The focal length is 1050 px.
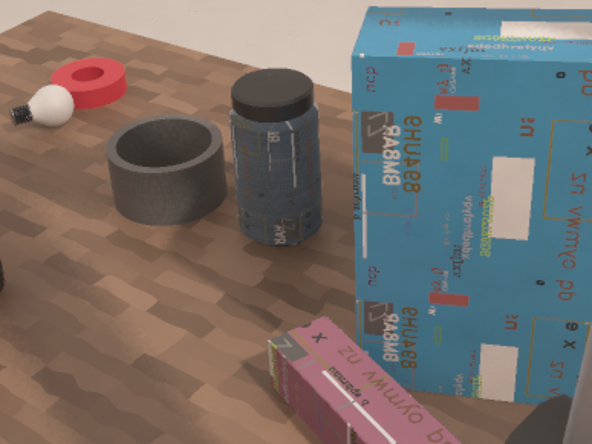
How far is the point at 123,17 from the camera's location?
9.356ft

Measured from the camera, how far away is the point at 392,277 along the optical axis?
59.8cm

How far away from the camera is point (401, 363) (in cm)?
63.2

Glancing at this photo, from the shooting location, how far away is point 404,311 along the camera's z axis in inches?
24.02

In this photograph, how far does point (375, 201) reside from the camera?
0.571 meters

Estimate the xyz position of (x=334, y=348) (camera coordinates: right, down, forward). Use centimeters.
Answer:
(2.2, 7.4, 62.1)

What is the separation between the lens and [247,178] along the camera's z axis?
2.427ft

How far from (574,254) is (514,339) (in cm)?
6.6

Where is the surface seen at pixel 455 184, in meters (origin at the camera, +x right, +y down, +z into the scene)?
(0.082, -0.020, 0.556)

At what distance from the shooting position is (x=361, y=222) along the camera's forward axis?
1.906ft

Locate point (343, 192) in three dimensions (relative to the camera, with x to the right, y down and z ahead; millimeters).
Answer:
(37, -24, 828)

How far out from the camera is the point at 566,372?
0.612 metres

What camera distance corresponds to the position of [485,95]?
0.524 metres
